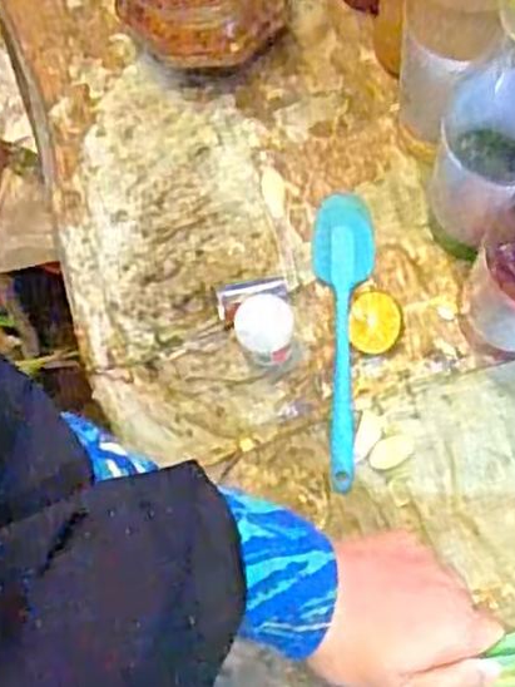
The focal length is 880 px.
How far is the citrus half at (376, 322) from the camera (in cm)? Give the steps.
Opposite edges: (375, 288), (375, 355)
Actual size ≈ 4.4 cm
Size in pixels = 355 − 288 = 67 px
Depth = focal length × actual size / size in pixels = 880 × 4.4 / 67 = 57.8 cm
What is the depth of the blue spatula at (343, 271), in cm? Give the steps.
Opposite edges: (343, 192), (343, 491)
Actual size ≈ 19.6 cm
Size in pixels = 491 − 192 = 299 px
Depth = focal length × actual size / size in pixels = 880 × 19.6 / 299 = 57.7 cm
